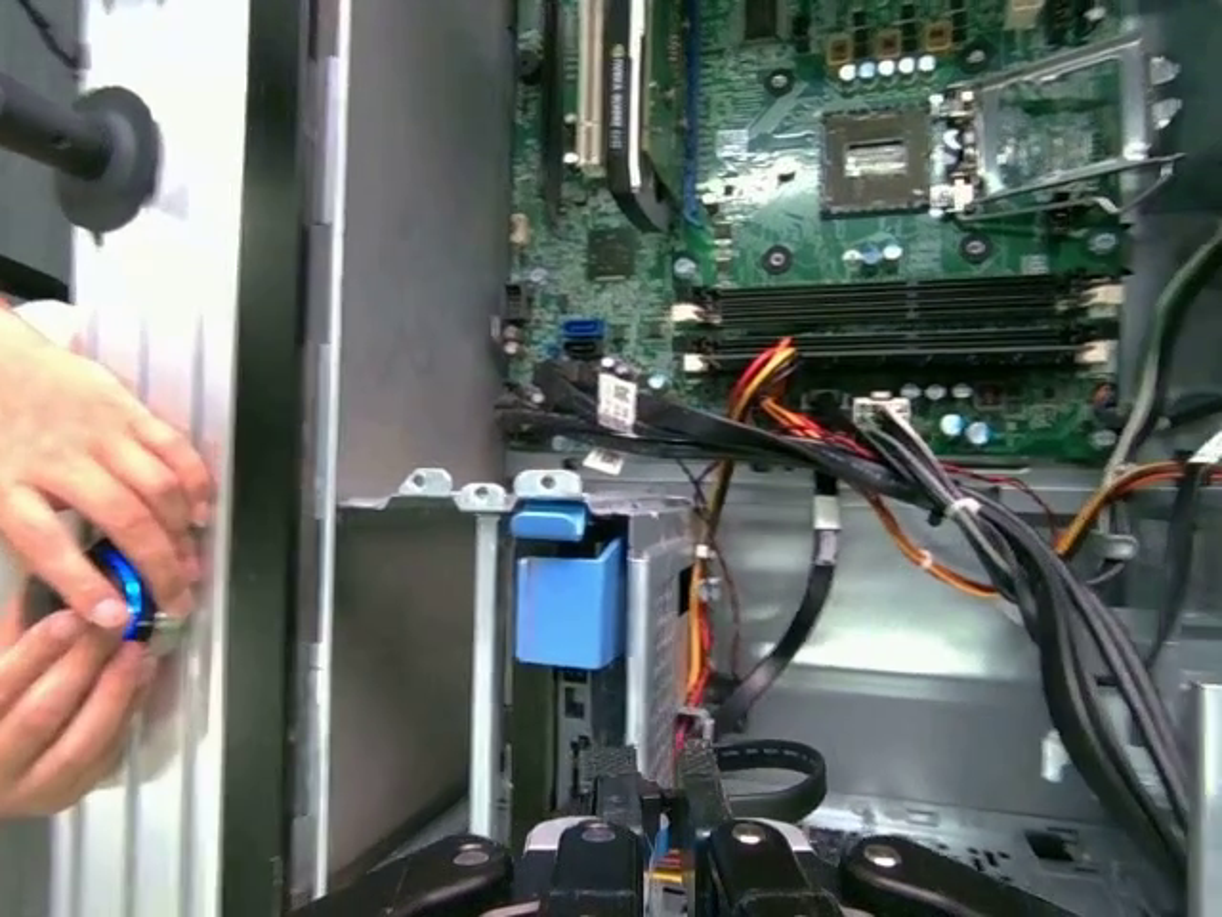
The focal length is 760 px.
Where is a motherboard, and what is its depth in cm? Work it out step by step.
Location: (888, 186)
Endpoints: (512, 206), (1126, 236)
Size in pixels = √((1126 − 512)² + (236 − 206)²) = 615 px
Actual size ≈ 24.6 cm
Depth = focal length × actual size ÷ size in pixels = 760 × 24.6 ÷ 615 = 30.4 cm
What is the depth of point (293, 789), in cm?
19.1
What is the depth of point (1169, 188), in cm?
26.1
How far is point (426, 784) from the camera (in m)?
0.276
